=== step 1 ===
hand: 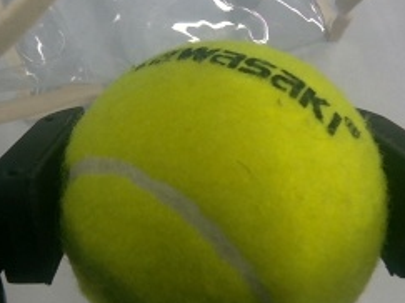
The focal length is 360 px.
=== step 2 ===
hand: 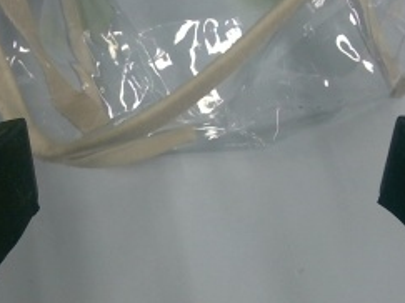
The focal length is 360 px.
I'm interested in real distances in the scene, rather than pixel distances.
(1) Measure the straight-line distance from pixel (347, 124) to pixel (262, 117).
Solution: about 7.0cm
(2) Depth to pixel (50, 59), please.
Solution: about 26.8cm
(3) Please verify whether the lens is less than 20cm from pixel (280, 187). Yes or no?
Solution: no
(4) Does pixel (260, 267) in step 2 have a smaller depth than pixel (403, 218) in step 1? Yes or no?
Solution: no
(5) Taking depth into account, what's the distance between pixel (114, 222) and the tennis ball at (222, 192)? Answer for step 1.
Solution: about 2.1cm
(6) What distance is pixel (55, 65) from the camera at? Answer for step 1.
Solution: about 26.5cm
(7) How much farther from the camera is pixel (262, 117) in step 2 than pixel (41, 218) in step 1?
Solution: 21.4cm
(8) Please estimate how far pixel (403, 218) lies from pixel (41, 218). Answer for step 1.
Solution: about 7.6cm
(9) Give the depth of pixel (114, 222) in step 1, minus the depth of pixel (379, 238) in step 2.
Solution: -21.1cm
